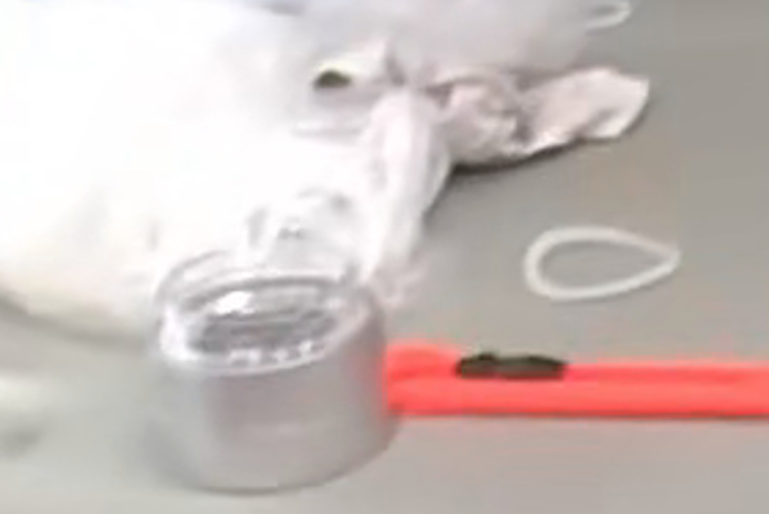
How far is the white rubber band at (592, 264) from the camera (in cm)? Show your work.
Edges: (521, 264), (680, 264)
True size ~ 5.8 cm
Apparent size = 680 - 521 = 159 px
Focal length ~ 1780 px
Distance = focal length * true size / apparent size = 1780 * 5.8 / 159 = 64.9 cm
